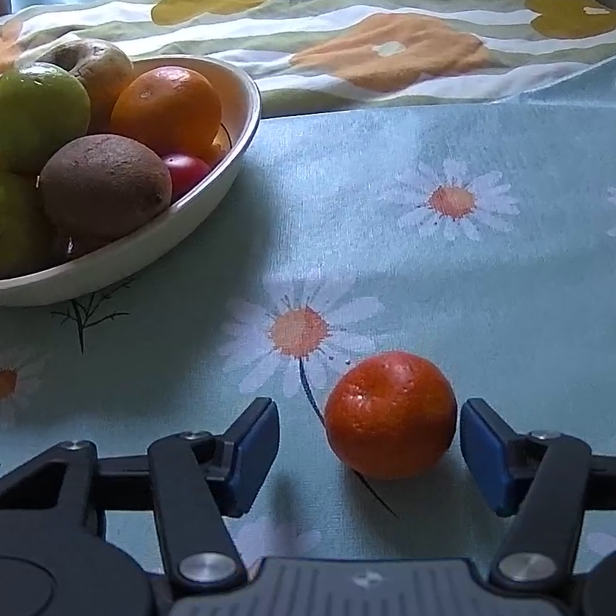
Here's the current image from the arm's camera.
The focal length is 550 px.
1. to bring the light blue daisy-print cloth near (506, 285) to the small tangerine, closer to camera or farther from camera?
closer
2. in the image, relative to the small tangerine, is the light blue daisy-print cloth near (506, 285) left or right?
right
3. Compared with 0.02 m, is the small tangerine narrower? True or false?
False
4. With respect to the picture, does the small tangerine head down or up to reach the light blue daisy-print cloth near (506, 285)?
up
